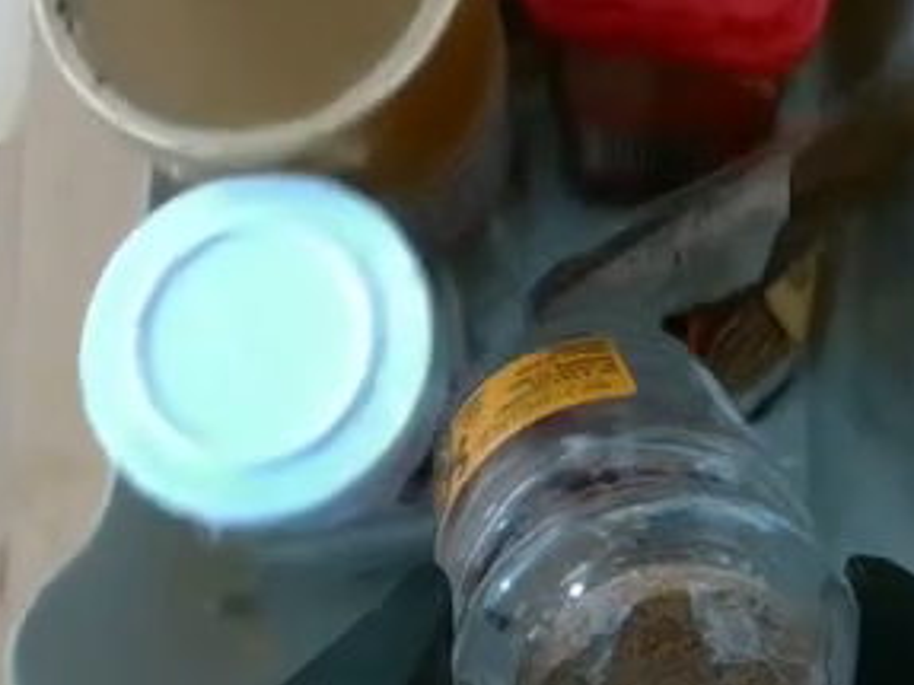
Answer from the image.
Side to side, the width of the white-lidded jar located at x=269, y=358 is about 49 millimeters.
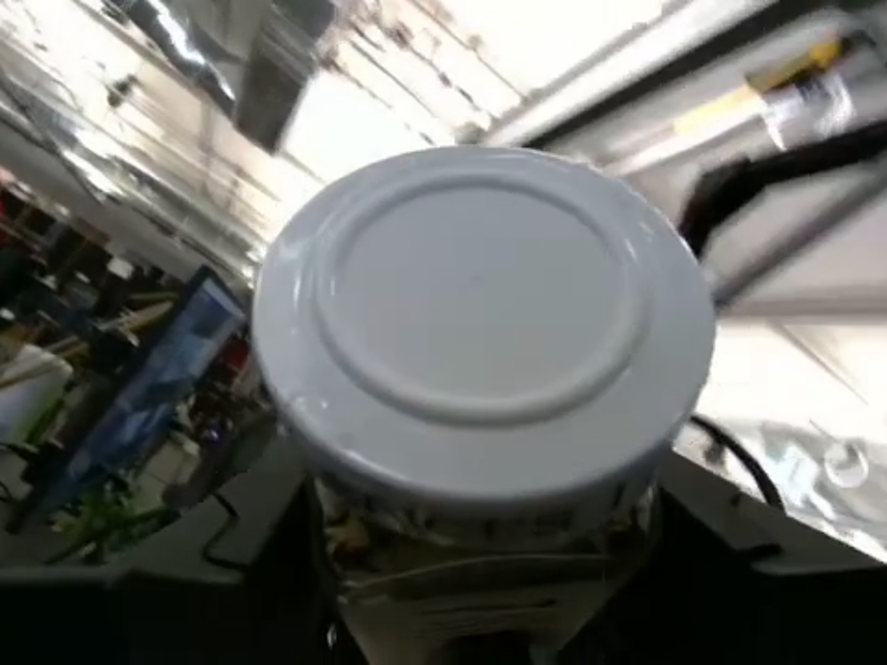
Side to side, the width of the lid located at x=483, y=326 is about 43 millimeters.
